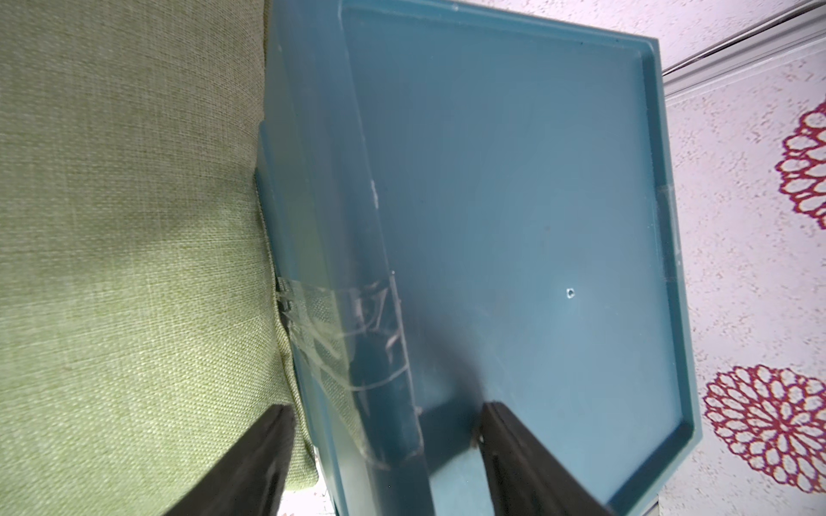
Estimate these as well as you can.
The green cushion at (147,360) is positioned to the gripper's left.
